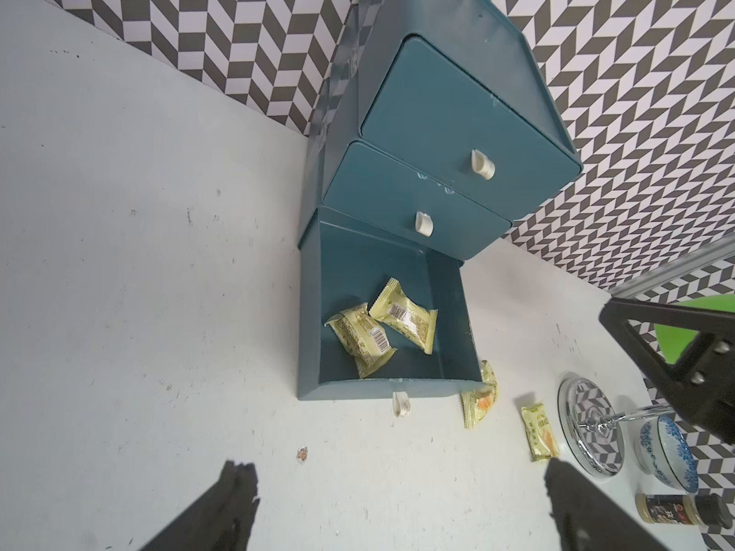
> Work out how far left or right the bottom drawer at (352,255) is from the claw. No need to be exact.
left by 37 mm
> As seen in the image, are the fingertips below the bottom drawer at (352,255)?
yes
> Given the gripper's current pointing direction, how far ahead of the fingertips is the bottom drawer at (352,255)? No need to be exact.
311 mm
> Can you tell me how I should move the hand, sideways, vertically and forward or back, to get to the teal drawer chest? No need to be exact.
right by 48 mm, up by 71 mm, forward by 207 mm
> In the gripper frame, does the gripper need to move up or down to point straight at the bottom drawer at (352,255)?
down
